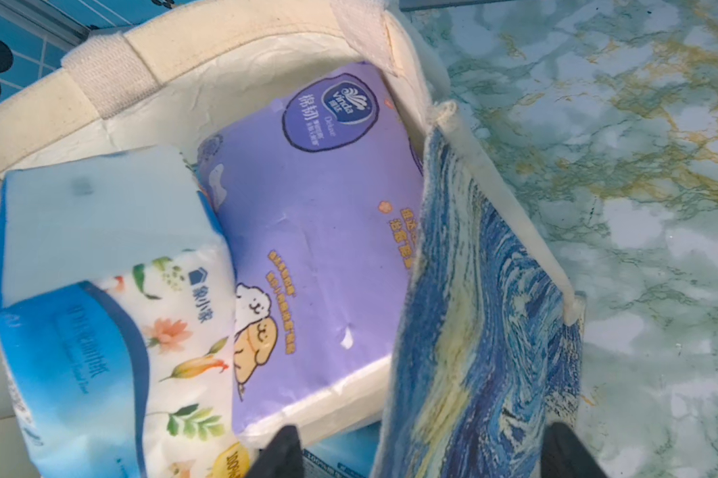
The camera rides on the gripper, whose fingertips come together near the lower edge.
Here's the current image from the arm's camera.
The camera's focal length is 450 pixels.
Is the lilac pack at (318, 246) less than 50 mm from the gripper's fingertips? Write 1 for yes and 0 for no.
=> 0
